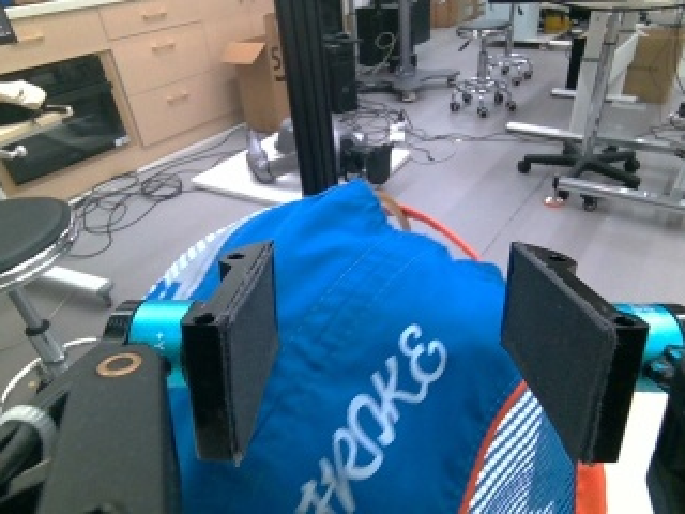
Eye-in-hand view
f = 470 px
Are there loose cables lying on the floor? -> Yes, there are.
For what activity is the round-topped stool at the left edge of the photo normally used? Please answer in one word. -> Sitting
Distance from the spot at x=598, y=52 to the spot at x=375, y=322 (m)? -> 2.45 metres.
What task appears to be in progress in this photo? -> The gripper appears to be handling or preparing to grasp a blue fabric item with white lettering.
